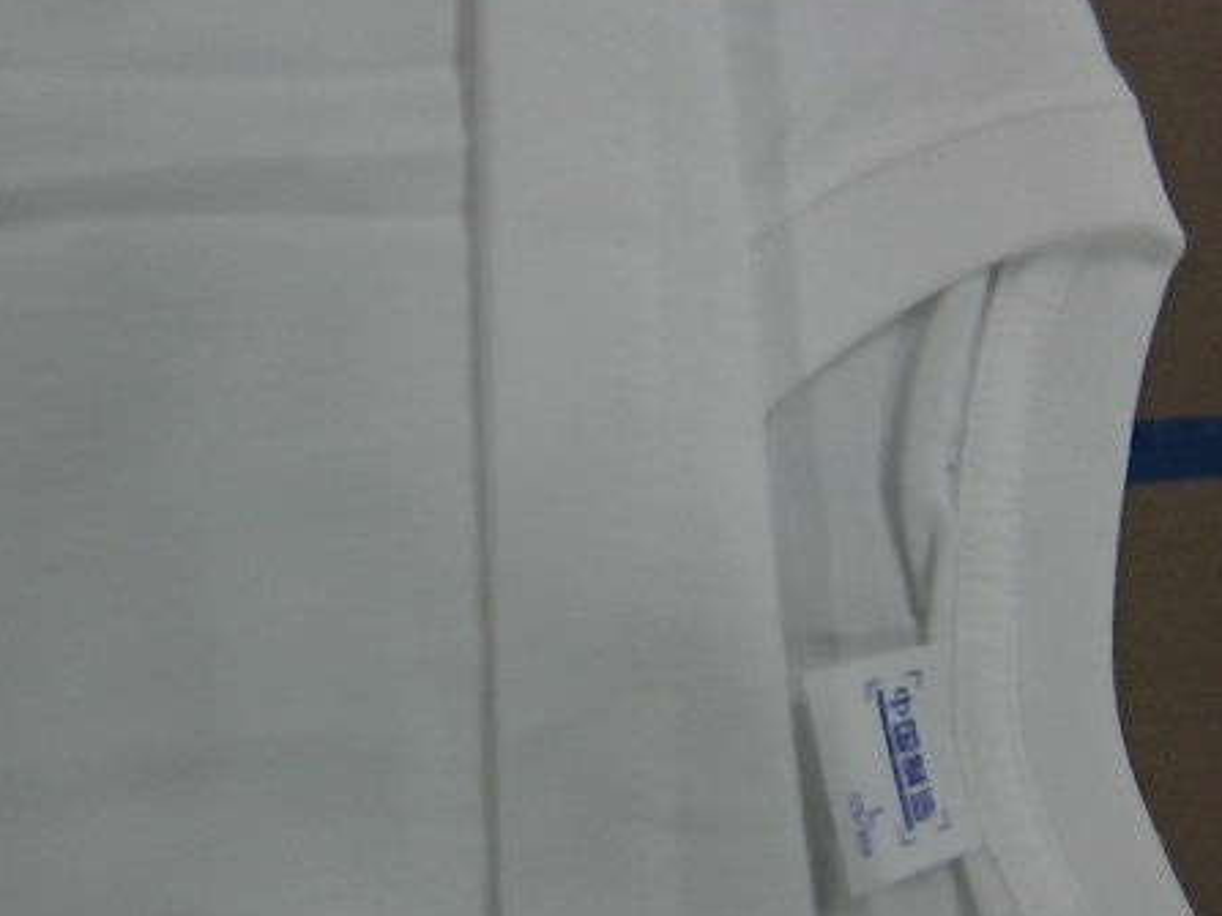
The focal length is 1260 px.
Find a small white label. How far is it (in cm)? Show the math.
Pixel: (881, 712)
Edge pixels: (875, 661), (919, 870)
Apparent span = √((919 - 875)² + (870 - 661)²) = 214 px
Real span ≈ 3.0 cm
Distance = focal length · real span / apparent span = 1260 · 3.0 / 214 = 17.7 cm
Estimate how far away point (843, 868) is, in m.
0.175
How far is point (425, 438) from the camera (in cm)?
16.4
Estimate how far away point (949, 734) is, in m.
0.180
